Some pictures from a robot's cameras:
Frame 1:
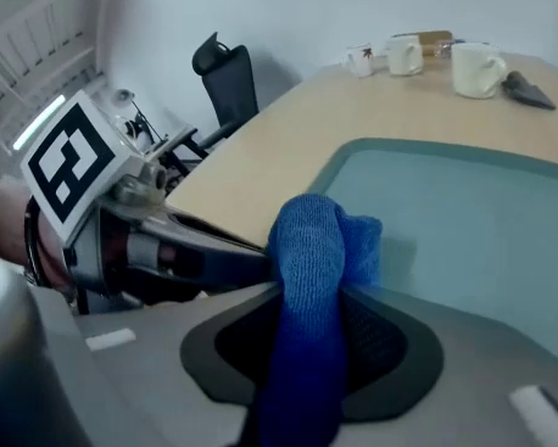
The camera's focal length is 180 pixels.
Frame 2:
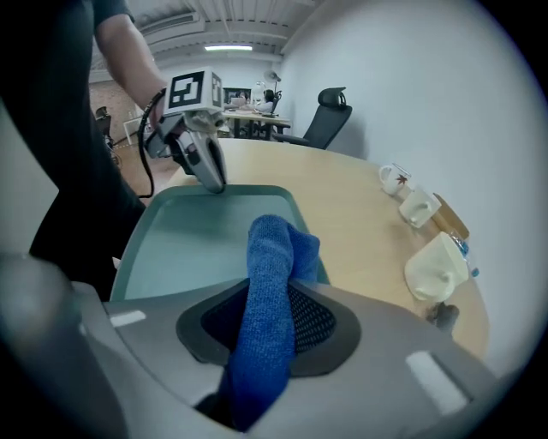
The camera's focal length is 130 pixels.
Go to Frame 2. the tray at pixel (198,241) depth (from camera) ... 0.156 m
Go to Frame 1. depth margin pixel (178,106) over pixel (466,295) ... 1.551 m
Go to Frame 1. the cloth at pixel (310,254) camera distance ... 0.101 m
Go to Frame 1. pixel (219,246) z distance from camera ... 0.127 m
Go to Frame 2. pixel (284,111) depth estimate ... 2.148 m
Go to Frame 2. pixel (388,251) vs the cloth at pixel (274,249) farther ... pixel (388,251)
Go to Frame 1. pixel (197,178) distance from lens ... 0.398 m
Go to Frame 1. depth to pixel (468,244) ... 0.092 m
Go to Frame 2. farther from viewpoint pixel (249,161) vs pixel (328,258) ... pixel (249,161)
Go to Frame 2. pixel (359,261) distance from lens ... 0.168 m
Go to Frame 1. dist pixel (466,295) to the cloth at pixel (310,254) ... 0.108 m
